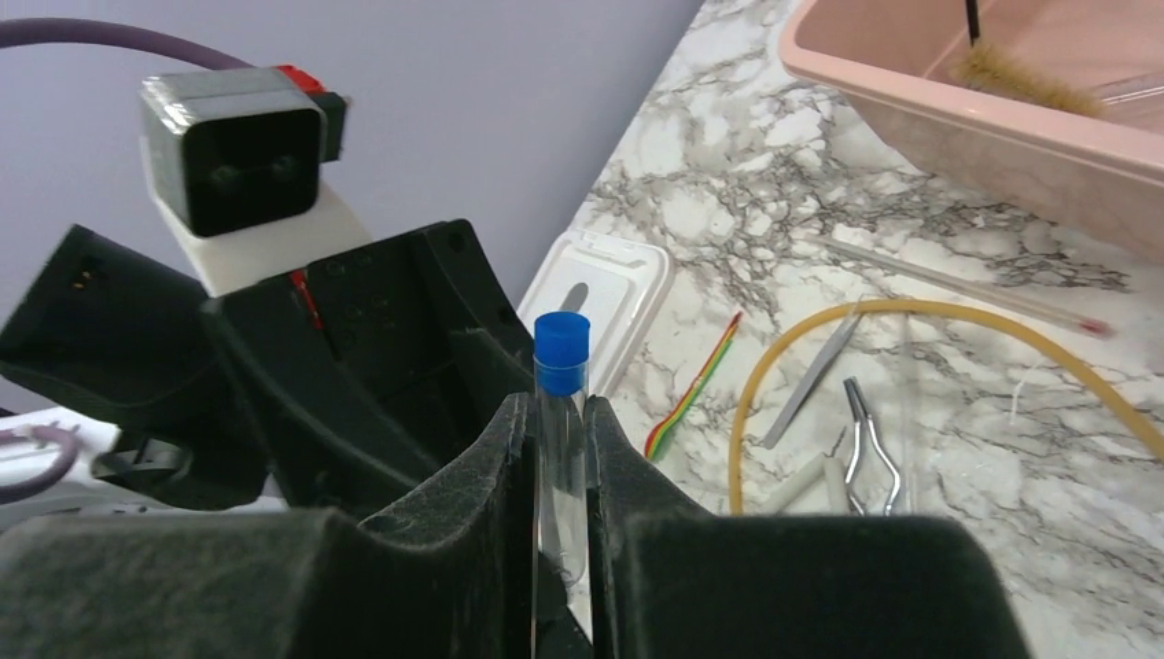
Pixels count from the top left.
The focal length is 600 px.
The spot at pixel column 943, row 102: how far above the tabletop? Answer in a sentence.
It's 14.5 cm up.

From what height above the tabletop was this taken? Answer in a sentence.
The camera is at 36.5 cm.

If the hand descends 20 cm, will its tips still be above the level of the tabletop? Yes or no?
Yes.

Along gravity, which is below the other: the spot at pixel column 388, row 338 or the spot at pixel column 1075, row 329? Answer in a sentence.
The spot at pixel column 1075, row 329 is lower.

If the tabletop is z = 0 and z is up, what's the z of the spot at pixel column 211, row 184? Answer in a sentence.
Its height is 36.1 cm.

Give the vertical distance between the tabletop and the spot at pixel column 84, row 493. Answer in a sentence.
It's 34.1 cm up.

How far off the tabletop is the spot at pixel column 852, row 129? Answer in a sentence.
It's 0.0 cm up.

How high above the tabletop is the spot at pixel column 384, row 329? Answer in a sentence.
It's 30.1 cm up.

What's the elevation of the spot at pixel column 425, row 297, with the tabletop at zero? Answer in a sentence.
Its height is 29.1 cm.

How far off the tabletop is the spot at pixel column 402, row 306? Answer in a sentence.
Its height is 29.7 cm.

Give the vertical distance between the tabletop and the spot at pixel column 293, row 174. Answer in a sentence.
Its height is 34.4 cm.

